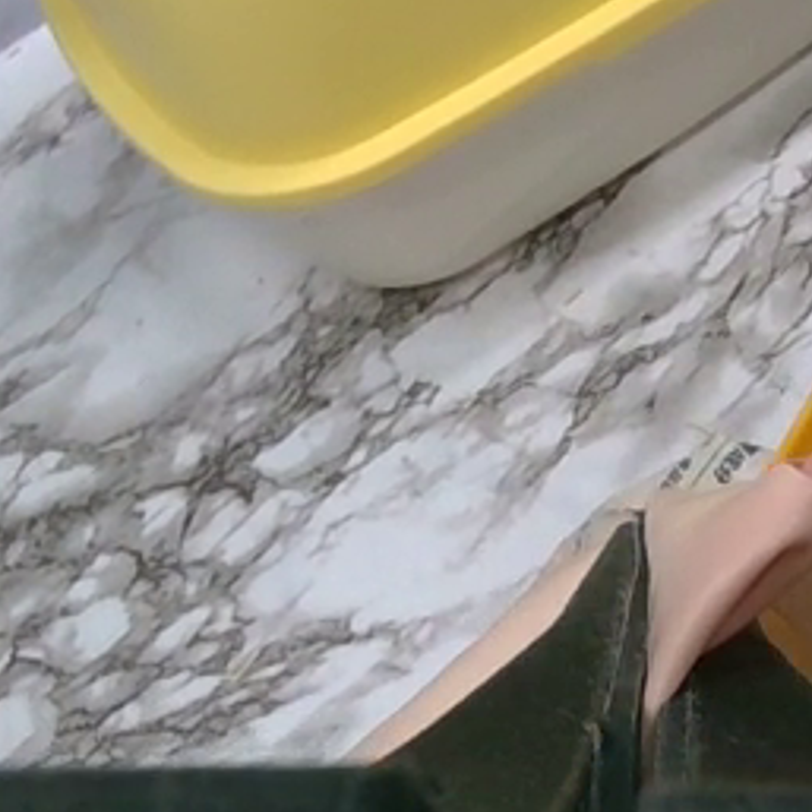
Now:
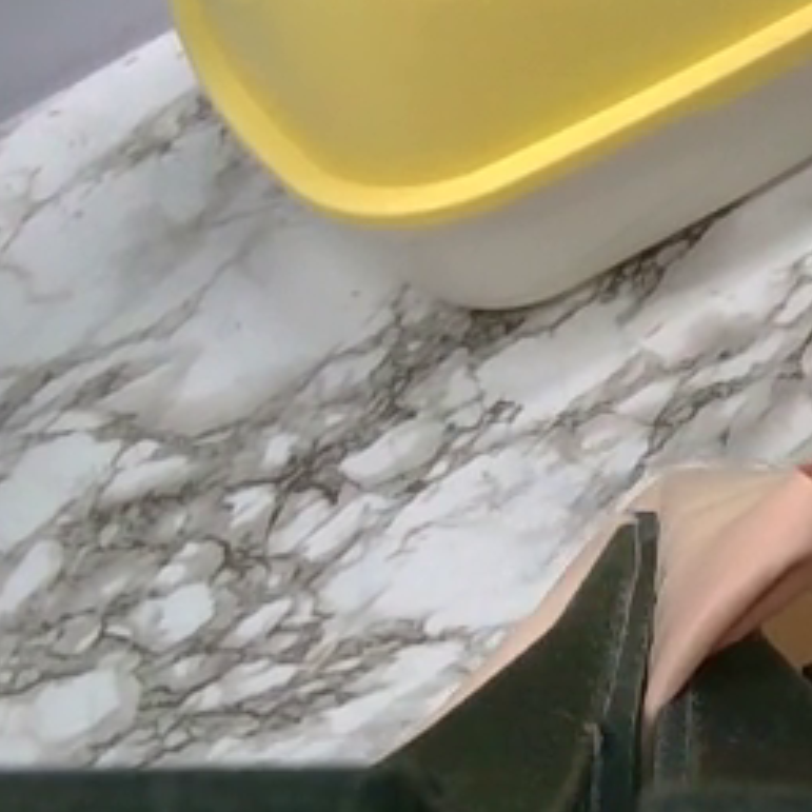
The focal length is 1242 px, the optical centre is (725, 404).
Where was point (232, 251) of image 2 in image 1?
[130, 245]
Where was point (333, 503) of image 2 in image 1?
[248, 503]
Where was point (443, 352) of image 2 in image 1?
[355, 335]
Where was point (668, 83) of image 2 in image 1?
[563, 34]
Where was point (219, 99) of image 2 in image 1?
[91, 84]
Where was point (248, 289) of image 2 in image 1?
[148, 284]
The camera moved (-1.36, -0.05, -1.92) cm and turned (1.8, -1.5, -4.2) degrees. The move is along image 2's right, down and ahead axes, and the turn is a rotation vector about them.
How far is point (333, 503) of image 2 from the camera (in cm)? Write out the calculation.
In image 1: (248, 503)
Lens distortion: small
Corrected for the turn = (248, 503) rotated by (-1.8, 1.5, 4.2) degrees = (276, 507)
Shift in x = 276 - 333 = -57 px
Pixels from centre = 276 - 725 = -449 px
Depth = (focal length · move right - pixels from centre · move ahead) / shift = (1242 · (-1.36) - (-449) · (-1.92)) / (-57) = (-1689.12 - 862.08) / (-57) = -2551.2 / (-57) = 44.8 cm
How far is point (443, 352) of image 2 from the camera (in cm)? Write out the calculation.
In image 1: (355, 335)
Lens distortion: small
Corrected for the turn = (355, 335) rotated by (-1.8, 1.5, 4.2) degrees = (395, 349)
Shift in x = 395 - 443 = -48 px
Pixels from centre = 395 - 725 = -330 px
Depth = (focal length · move right - pixels from centre · move ahead) / shift = (1242 · (-1.36) - (-330) · (-1.92)) / (-48) = (-1689.12 - 633.6) / (-48) = -2322.72 / (-48) = 48.4 cm
